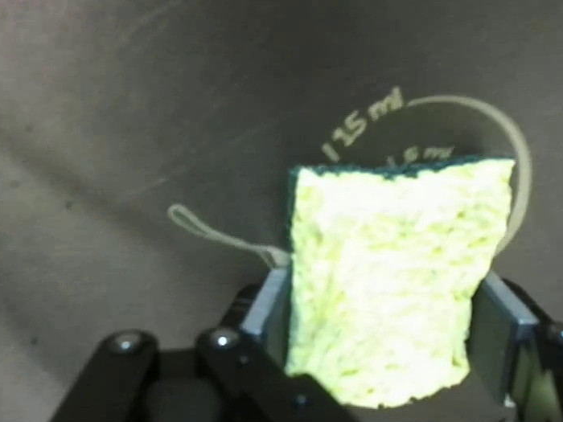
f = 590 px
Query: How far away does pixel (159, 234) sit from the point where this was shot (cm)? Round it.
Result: 15 centimetres.
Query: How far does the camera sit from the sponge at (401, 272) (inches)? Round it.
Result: 6 inches.
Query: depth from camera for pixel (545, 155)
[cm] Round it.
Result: 15 centimetres.
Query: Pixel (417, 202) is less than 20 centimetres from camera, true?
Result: Yes.
